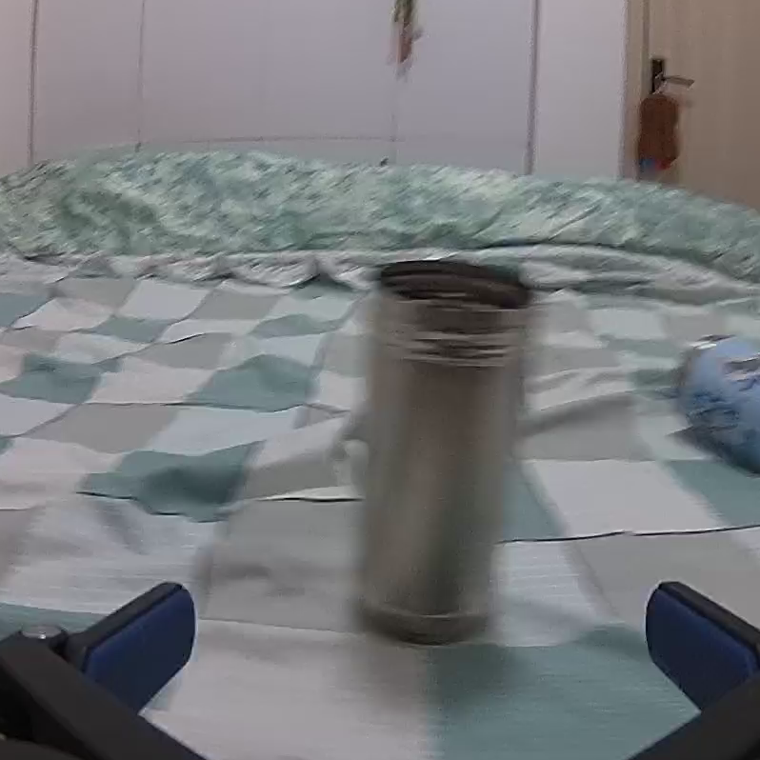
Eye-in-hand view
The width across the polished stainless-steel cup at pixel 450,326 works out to 5 cm.
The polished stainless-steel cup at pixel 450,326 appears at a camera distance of 23 cm.
